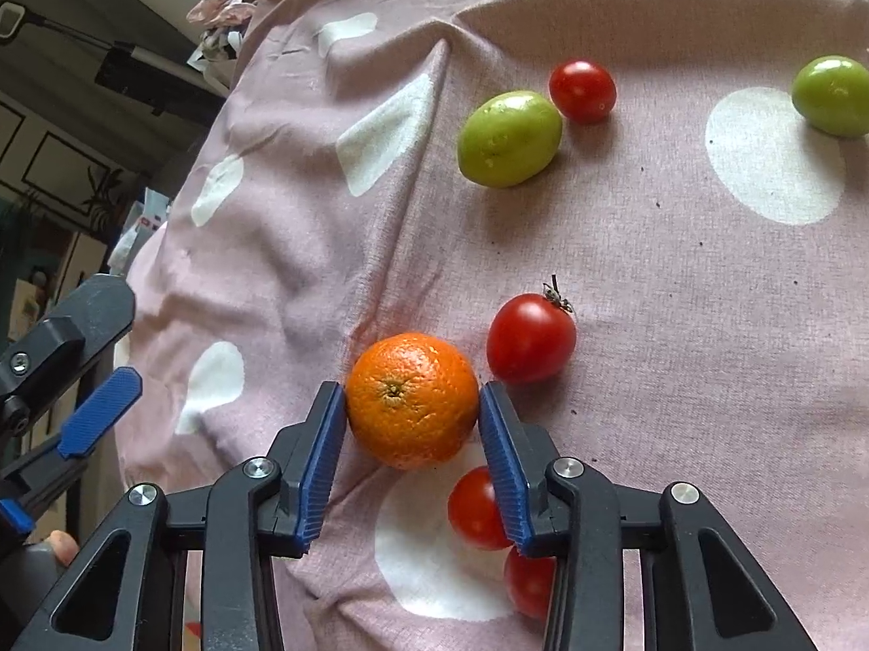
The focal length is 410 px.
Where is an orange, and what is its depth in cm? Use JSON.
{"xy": [411, 400], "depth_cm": 10.7}
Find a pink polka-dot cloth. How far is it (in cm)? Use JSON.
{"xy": [710, 298], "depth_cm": 10.9}
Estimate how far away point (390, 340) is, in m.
0.126
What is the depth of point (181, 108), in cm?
104.1
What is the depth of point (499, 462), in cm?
8.9
